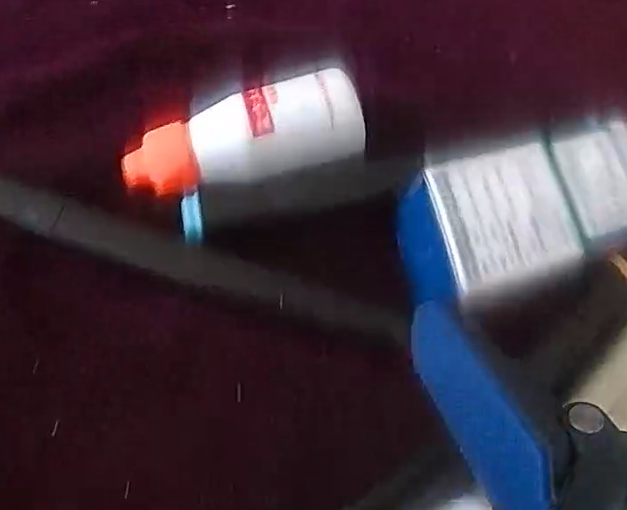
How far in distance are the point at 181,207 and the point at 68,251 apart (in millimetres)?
36

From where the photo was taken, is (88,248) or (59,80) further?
(59,80)

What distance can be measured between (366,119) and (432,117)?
0.023 m

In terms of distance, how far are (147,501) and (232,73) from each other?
0.435 ft

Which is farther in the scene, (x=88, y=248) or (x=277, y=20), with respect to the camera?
(x=277, y=20)

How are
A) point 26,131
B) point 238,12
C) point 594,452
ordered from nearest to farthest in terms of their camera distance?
point 594,452 → point 26,131 → point 238,12

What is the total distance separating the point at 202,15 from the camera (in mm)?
177

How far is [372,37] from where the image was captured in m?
0.180

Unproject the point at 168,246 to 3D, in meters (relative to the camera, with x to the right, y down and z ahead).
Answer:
(-0.038, -0.002, 0.143)

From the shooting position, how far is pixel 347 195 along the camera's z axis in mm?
148

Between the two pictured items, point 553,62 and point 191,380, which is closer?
point 191,380

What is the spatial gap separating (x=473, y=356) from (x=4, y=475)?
0.405 feet

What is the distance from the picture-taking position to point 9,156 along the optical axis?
0.154 metres

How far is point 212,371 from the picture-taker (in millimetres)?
144

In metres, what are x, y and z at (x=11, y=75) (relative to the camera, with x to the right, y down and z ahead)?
(-0.104, -0.061, 0.163)

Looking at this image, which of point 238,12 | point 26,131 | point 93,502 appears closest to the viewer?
point 93,502

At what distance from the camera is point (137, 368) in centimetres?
14.2

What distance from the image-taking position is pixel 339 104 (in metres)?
0.140

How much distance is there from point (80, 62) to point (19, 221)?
0.207 ft

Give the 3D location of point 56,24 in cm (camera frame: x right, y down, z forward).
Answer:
(-9.2, -8.3, 17.1)

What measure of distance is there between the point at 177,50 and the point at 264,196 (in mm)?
68

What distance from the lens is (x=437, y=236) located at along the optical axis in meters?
0.132

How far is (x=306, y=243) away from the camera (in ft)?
0.513
